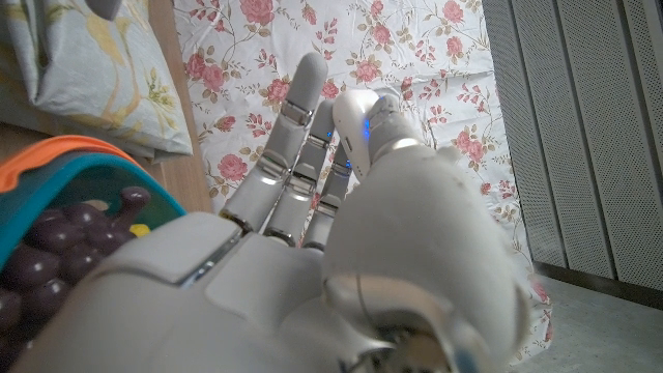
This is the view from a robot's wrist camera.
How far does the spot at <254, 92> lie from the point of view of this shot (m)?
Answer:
The camera is 0.579 m from the spot at <254, 92>.
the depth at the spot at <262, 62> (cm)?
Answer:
58.5 cm from the camera.
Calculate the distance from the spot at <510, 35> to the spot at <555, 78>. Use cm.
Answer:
The distance is about 36.0 cm.
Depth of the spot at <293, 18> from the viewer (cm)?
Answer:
Roughly 59.7 cm.
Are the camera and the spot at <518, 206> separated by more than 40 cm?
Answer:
Yes
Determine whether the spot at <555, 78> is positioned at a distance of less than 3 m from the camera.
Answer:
Yes
